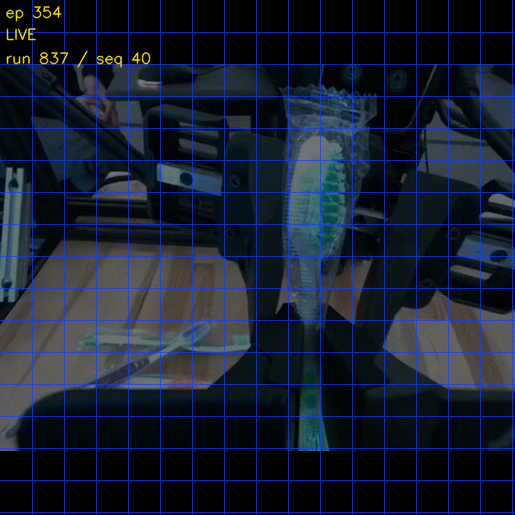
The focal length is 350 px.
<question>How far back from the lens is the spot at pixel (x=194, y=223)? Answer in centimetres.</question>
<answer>Around 18.0 centimetres</answer>
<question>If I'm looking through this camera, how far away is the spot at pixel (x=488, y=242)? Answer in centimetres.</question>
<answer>Around 14.2 centimetres</answer>
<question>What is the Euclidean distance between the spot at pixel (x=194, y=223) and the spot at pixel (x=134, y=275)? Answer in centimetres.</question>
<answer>Around 28.6 centimetres</answer>
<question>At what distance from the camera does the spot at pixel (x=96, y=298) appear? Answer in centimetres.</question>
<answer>Around 41.1 centimetres</answer>
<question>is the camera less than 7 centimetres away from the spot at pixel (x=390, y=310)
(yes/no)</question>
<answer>No</answer>
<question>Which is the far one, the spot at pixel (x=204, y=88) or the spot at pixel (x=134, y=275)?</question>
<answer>The spot at pixel (x=204, y=88)</answer>
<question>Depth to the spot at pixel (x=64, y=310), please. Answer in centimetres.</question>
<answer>Around 39.7 centimetres</answer>
